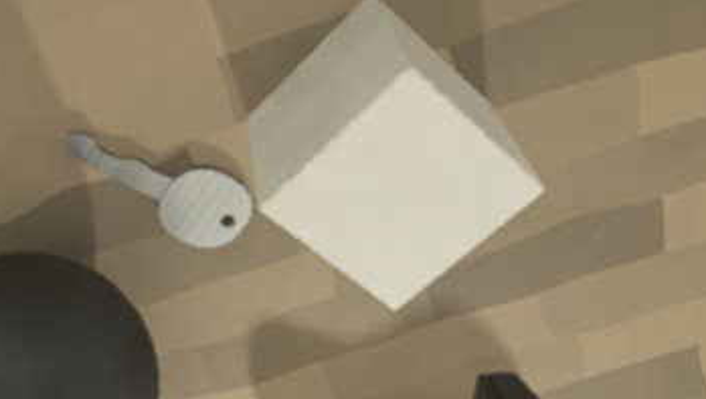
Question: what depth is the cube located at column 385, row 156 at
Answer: About 0.169 m.

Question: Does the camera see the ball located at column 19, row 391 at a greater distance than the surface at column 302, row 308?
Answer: No.

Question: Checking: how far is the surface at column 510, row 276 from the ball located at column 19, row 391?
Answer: About 0.139 m.

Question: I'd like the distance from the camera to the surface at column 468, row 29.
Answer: About 0.204 m.

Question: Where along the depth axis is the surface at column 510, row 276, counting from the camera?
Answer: About 0.246 m.

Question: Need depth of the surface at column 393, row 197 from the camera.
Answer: About 0.175 m.

